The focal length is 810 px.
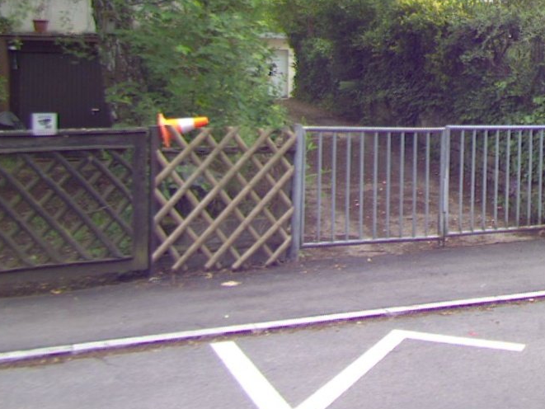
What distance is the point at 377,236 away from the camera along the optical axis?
24.0ft

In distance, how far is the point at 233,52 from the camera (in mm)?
7354

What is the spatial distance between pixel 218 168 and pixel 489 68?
4.28 m

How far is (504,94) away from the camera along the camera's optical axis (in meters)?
9.38

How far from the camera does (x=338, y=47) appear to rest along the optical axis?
18.4 meters

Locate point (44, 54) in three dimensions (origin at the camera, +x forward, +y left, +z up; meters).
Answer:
(17.17, 4.34, 2.86)

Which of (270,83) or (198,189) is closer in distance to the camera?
(198,189)

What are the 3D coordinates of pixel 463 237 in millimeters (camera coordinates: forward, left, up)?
(7707, -1809, -327)

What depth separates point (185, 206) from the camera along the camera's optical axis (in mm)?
7073

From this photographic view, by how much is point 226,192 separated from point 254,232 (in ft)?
1.32

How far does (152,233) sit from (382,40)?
9177 mm

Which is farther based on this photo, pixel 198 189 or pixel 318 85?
pixel 318 85

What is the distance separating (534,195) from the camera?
7922mm

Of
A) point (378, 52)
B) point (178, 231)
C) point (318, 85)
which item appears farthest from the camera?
point (318, 85)

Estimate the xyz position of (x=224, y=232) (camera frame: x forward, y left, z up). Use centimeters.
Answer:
(679, 35, -21)

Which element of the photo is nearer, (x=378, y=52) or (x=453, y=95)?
(x=453, y=95)

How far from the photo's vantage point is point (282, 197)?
22.6ft

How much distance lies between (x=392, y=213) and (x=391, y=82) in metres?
5.93

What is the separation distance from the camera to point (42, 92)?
56.6 feet

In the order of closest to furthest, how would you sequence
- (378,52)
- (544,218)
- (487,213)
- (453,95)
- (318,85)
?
1. (544,218)
2. (487,213)
3. (453,95)
4. (378,52)
5. (318,85)

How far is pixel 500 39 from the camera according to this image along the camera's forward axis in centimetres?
972

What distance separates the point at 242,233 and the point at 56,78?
1125 cm

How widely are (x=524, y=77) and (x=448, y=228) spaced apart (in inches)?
94.9
